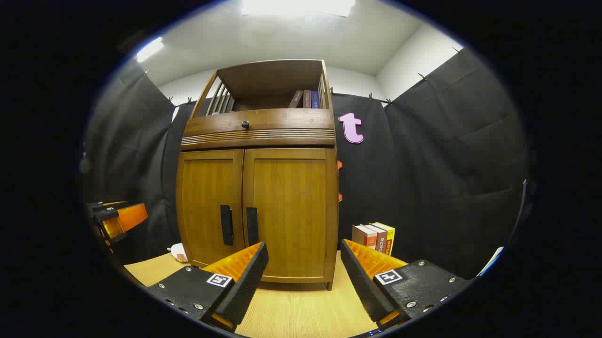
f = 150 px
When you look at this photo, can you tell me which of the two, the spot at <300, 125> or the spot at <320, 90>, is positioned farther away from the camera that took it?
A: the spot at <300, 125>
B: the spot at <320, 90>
B
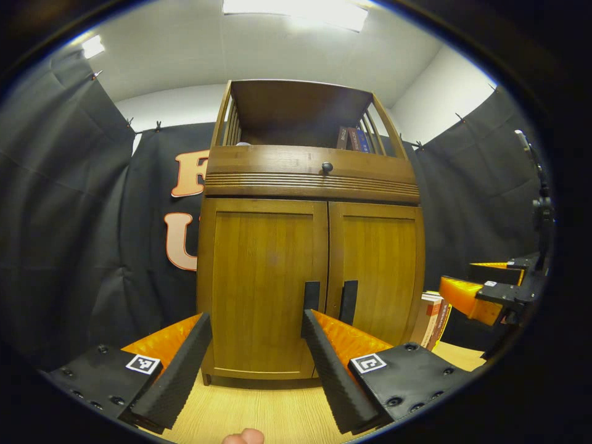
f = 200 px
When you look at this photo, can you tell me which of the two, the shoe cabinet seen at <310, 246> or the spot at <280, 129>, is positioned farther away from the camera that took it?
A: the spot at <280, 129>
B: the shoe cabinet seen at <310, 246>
A
